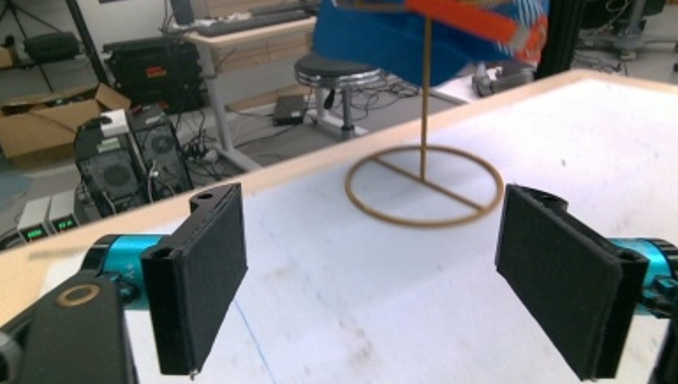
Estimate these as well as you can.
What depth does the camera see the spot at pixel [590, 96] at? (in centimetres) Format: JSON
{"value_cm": 57}

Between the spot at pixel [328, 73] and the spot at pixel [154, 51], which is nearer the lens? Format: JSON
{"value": "spot at pixel [328, 73]"}

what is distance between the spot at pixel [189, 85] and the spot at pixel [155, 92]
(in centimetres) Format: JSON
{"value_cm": 22}

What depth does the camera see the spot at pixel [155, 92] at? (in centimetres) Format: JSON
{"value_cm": 249}

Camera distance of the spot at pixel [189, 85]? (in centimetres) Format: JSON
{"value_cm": 255}

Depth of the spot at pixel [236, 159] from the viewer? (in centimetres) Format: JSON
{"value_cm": 176}

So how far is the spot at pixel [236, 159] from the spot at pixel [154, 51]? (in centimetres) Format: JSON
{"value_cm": 119}

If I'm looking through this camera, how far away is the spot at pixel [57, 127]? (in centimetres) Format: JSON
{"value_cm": 196}

